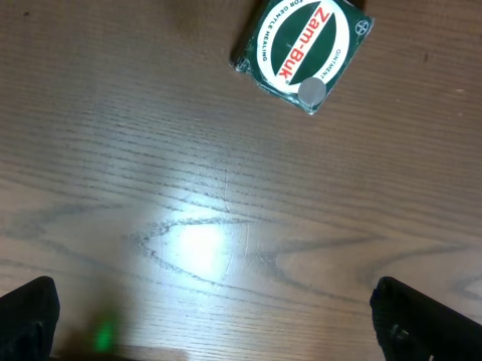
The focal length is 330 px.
[request] what correction lines the end effector up with the green Zam-Buk tin seen at (300, 46)? horizontal and vertical
Use a full sentence.
[reply] To center the green Zam-Buk tin seen at (300, 46) on the tool axis, the gripper moves 52 millimeters to the right and 59 millimeters up.
[request] Tell me whether the jaws would still fall short of the green Zam-Buk tin seen at (300, 46) once pushed 75 millimeters along their axis. Reply YES or NO.
[reply] YES
